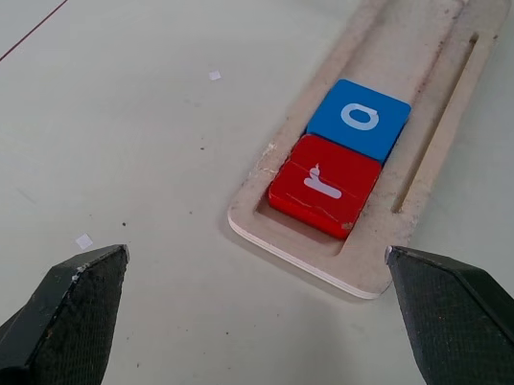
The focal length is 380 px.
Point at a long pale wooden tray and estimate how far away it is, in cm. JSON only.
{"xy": [420, 52], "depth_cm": 16.3}
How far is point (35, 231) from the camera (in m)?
0.140
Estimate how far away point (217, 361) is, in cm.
11.7
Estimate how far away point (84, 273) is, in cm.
7.5
